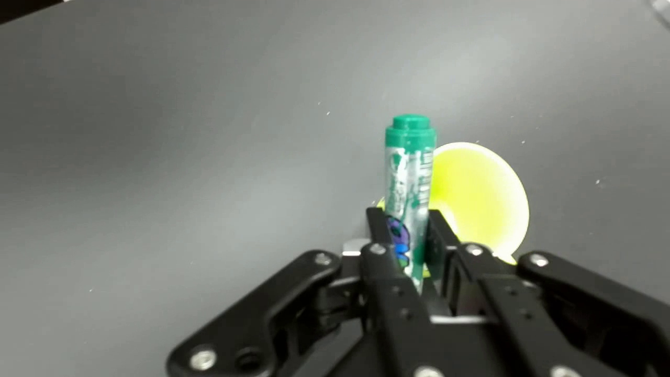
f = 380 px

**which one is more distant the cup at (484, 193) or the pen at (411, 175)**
The cup

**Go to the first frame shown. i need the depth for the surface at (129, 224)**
11.6 inches

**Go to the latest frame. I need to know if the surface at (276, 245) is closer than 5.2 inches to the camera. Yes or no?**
No

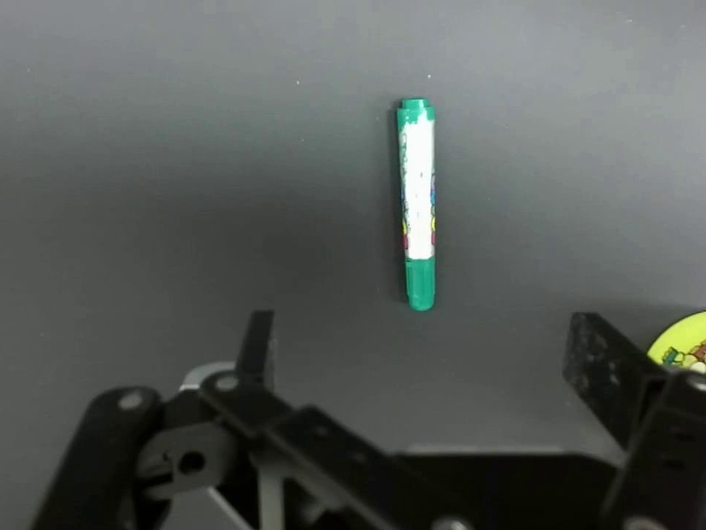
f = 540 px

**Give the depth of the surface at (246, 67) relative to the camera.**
11.3 inches

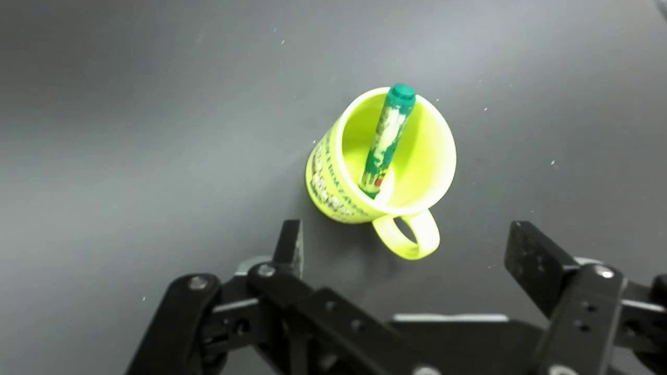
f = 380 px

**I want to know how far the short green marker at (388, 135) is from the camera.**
9.8 inches

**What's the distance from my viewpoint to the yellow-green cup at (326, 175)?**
10.4 inches

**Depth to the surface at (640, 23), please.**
19.3 inches

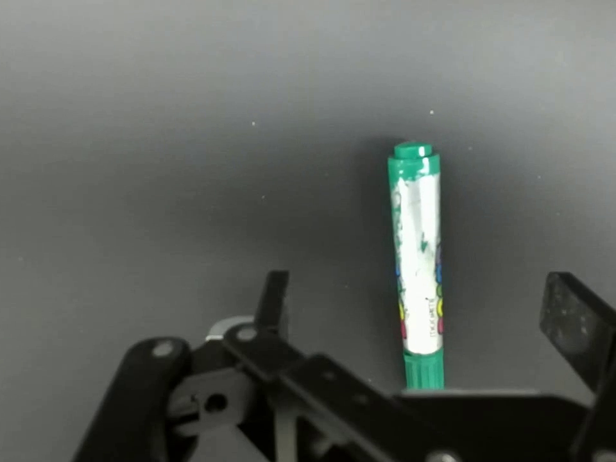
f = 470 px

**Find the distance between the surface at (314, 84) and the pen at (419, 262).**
3.2 inches

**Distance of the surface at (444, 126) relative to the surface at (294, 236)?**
3.0 inches

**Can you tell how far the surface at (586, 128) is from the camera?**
7.2 inches

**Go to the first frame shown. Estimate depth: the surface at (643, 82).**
19.3 inches

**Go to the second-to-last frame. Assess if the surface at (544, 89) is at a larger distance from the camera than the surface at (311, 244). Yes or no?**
Yes

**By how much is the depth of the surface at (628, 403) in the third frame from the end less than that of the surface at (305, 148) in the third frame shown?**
7.8 inches

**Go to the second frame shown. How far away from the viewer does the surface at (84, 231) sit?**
12.1 inches

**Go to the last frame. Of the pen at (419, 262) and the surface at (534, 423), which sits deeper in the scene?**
The pen at (419, 262)

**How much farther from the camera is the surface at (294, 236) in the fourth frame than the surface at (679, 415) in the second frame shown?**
4.0 inches

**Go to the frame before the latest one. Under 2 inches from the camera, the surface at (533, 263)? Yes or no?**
No

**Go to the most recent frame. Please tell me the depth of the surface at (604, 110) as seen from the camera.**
7.1 inches

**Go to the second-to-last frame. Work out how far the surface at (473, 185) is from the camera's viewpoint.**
14.8 inches

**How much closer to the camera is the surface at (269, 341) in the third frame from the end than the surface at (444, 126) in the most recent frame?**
1.9 inches

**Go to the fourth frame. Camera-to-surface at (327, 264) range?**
8.1 inches

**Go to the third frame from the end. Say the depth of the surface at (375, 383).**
13.8 inches

